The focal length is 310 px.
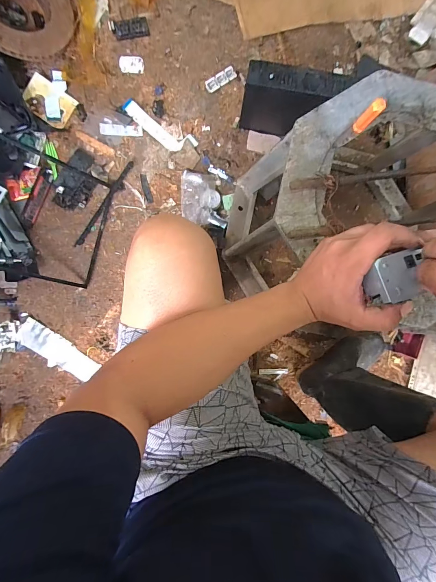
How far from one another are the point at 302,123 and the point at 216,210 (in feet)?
1.236

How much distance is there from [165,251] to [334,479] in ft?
1.258

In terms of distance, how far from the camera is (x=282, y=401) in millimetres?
844

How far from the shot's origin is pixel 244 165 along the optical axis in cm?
85.4

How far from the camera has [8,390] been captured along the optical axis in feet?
2.544

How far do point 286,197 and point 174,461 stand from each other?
40.3 centimetres

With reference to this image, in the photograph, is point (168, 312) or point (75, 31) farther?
point (75, 31)

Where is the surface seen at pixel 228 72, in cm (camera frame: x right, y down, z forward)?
(2.8, -59.8, 85.3)

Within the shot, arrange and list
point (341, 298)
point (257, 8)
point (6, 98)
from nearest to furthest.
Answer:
point (341, 298), point (6, 98), point (257, 8)

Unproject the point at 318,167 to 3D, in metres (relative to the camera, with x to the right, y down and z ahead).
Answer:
(0.161, -0.198, 0.500)

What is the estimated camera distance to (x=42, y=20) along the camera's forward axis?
0.776 metres

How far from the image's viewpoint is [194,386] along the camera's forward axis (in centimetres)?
30.1

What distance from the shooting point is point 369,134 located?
89.8cm

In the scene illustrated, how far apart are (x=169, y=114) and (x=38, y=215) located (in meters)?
0.436

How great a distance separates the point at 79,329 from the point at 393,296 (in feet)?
2.421

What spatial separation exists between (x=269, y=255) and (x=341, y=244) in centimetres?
55.8

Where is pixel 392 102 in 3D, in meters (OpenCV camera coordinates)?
(0.286, -0.309, 0.511)

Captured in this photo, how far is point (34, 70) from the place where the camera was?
2.502 feet

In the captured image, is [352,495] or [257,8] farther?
[257,8]

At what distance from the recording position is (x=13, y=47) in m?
0.707

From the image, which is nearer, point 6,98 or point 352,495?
point 352,495

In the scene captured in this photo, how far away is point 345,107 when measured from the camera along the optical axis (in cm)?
50.3

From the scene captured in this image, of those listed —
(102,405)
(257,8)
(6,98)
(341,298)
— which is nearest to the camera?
(102,405)
